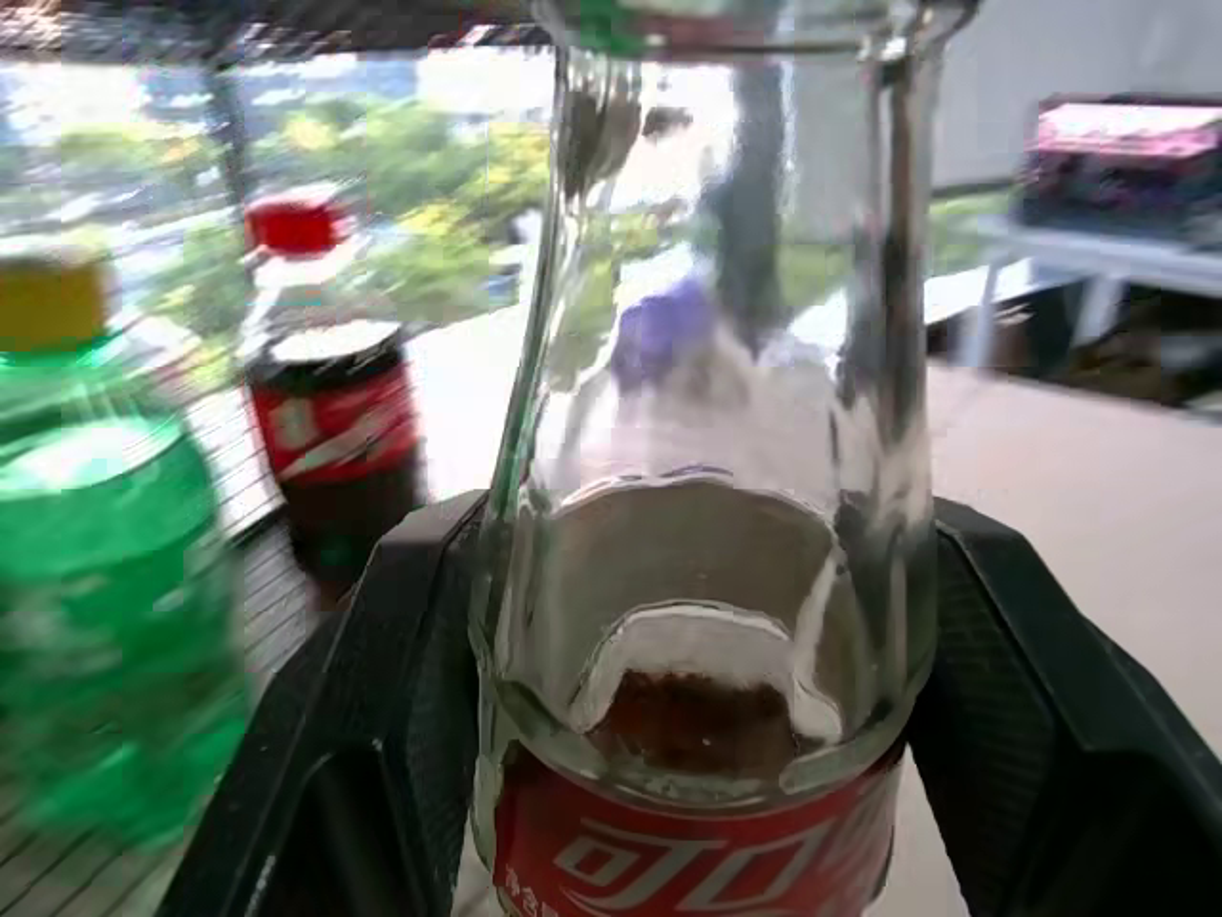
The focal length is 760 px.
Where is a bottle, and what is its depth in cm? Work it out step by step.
Pixel: (736, 782)
Edges: (502, 446), (929, 468)
Span in the image = sqrt((929 - 502)^2 + (468 - 446)^2) = 428 px
Physical span: about 4.0 cm
Depth = focal length * physical span / span in the image = 760 * 4.0 / 428 = 7.1 cm
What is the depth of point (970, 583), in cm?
6.9
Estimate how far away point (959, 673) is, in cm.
6.9
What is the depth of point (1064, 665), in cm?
6.1
